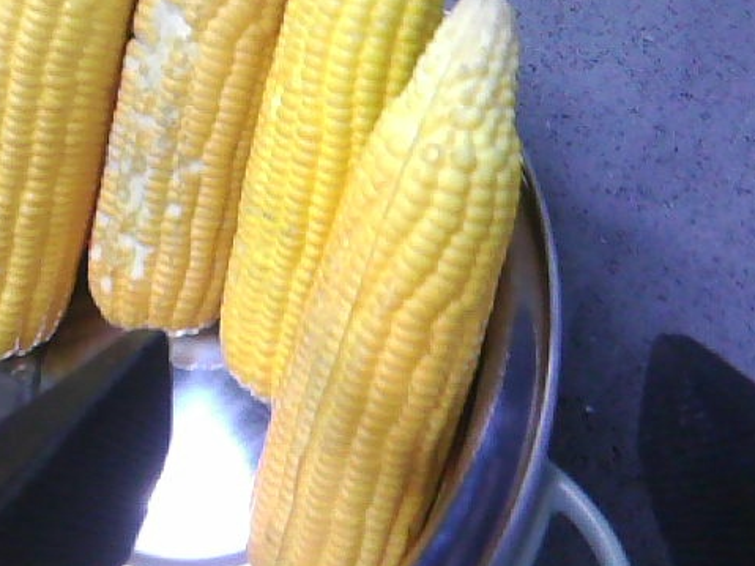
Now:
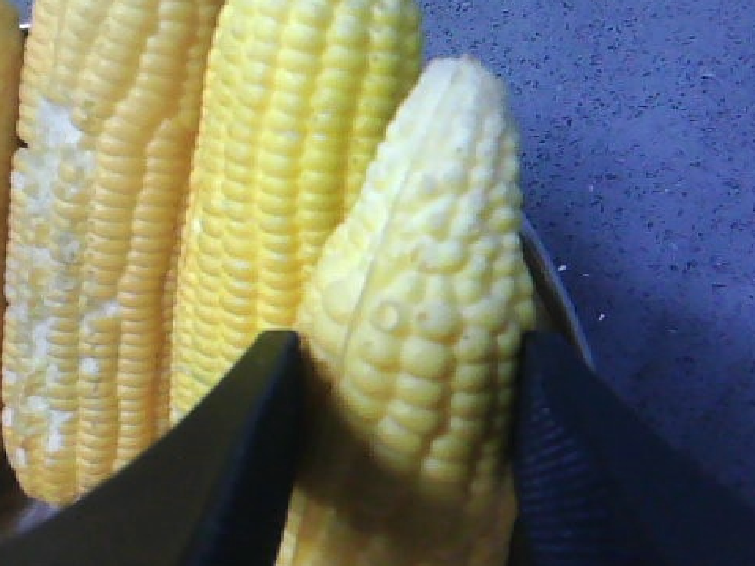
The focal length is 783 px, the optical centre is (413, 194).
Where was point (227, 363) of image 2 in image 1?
[291, 202]
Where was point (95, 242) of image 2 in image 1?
[191, 112]
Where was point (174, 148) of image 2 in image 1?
[255, 47]
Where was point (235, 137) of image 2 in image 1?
[314, 36]
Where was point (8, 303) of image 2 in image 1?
[109, 161]
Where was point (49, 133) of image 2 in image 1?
[162, 28]
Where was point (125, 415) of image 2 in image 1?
[194, 253]
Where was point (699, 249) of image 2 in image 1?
[629, 178]
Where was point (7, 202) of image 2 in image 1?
[117, 80]
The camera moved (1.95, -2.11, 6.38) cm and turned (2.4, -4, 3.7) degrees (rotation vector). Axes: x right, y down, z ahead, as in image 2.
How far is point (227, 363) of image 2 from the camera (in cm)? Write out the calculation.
Same point in image 1: (291, 202)
Lens distortion: small
Corrected for the turn = (291, 202) rotated by (-2.4, 4, -3.7) degrees = (348, 241)
Disparity in y = 241 − 363 = -122 px
Pixels from centre = 241 − 194 = 47 px
Depth = (focal length × move down − pixels from centre × move ahead) ÷ disparity = (783 × (-2.11) − 47 × 6.38) ÷ (-122) = (-1652.13 − 299.86) ÷ (-122) = -1951.99 ÷ (-122) = 16.0 cm
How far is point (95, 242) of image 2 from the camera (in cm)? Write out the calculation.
Same point in image 1: (191, 112)
Lens distortion: small
Corrected for the turn = (191, 112) rotated by (-2.4, 4, -3.7) degrees = (246, 159)
Disparity in x = 246 − 95 = 151 px
Pixels from centre = 246 − 413 = -167 px
Depth = (focal length × move right − pixels from centre × move ahead) ÷ disparity = (783 × 1.95 − (-167) × 6.38) ÷ 151 = (1526.85 − (-1065.46)) ÷ 151 = 2592.31 ÷ 151 = 17.2 cm
